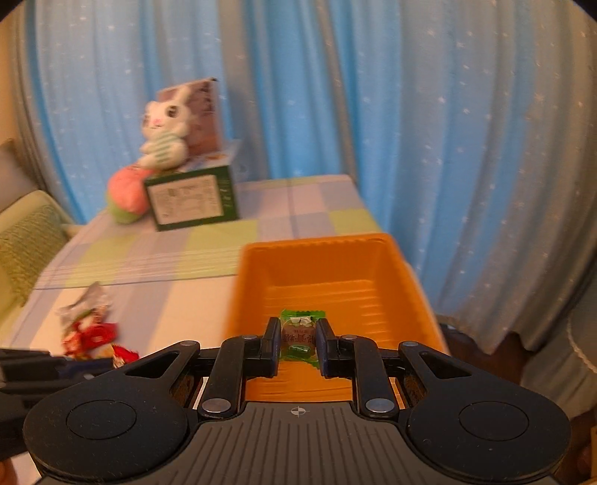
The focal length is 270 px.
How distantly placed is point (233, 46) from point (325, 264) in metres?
0.632

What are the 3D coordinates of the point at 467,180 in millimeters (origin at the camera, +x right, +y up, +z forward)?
(533, 245, 735)

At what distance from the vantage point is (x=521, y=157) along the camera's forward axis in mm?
616

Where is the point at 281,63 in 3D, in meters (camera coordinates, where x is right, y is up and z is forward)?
(-0.044, 0.563, 0.665)

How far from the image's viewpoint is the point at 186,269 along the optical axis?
470 mm

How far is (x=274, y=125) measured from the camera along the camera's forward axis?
30.34 inches

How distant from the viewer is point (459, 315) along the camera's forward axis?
1.098 metres

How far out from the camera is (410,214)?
842mm

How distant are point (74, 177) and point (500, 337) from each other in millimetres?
2174

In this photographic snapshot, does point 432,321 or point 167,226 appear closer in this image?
point 432,321

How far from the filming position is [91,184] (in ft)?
3.557

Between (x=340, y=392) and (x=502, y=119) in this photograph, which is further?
(x=502, y=119)

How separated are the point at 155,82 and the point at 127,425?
1.064m

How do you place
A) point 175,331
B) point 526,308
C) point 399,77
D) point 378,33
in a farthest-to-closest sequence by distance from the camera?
point 526,308, point 399,77, point 378,33, point 175,331

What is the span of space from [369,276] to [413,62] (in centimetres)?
60.6

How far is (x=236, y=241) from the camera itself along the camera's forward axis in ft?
1.731

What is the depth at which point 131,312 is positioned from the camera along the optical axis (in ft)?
1.288
